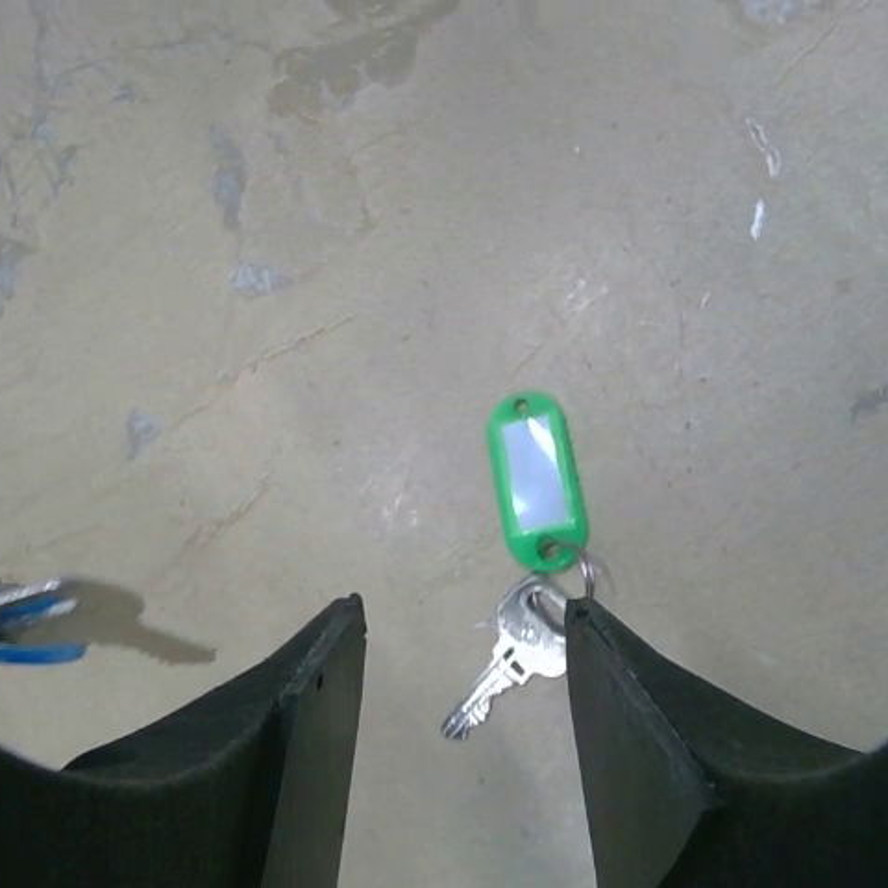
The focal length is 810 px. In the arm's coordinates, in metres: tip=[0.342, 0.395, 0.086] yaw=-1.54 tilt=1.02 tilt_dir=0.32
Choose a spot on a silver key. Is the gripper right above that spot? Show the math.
Silver key: pixel (528, 652)
Where the gripper would land: (578, 589)
Error right in the picture ≈ -0.015 m
Error up in the picture ≈ -0.017 m
Picture right, in the arm's axes = (cos(yaw), sin(yaw)) = (cos(-1.54), sin(-1.54)) = (0.031, -1.000)
Picture up, in the arm's axes = (-sin(yaw), cos(yaw)) = (1.000, 0.031)
Move = error right · picture right + error up · picture up = -0.015 · (0.031, -1.000) + (-0.017) · (1.000, 0.031) = (-0.017, 0.014) m
New position = tip + move = (0.342, 0.395) + (-0.017, 0.014) = (0.325, 0.409) m
Length of the move = √((-0.017)² + 0.014²) = 0.022 m
Lined up (within 0.02 m)? 0.022 ≥ 0.02, so no
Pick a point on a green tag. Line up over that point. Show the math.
Green tag: pixel (533, 476)
Where the gripper would land: (578, 589)
Error right in the picture ≈ -0.010 m
Error up in the picture ≈ 0.029 m
Picture right, in the arm's axes = (cos(yaw), sin(yaw)) = (cos(-1.54), sin(-1.54)) = (0.031, -1.000)
Picture up, in the arm's axes = (-sin(yaw), cos(yaw)) = (1.000, 0.031)
Move = error right · picture right + error up · picture up = -0.010 · (0.031, -1.000) + 0.029 · (1.000, 0.031) = (0.029, 0.011) m
New position = tip + move = (0.342, 0.395) + (0.029, 0.011) = (0.371, 0.406) m
Length of the move = √(0.029² + 0.011²) = 0.031 m
Lined up to begin with (within 0.02 m)? 0.031 ≥ 0.02, so no
